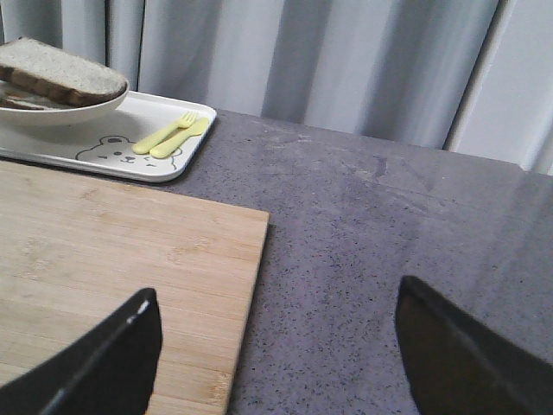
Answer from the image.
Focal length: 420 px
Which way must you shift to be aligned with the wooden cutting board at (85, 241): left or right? Confirmed: left.
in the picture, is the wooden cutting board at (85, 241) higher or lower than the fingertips The wooden cutting board at (85, 241) is higher in the picture.
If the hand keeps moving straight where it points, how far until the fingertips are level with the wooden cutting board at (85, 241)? Roughly 22.0 centimetres.
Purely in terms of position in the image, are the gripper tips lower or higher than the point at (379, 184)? The gripper tips are lower in the image.
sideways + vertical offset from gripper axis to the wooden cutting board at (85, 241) It's 16.1 centimetres to the left and 8.8 centimetres down.
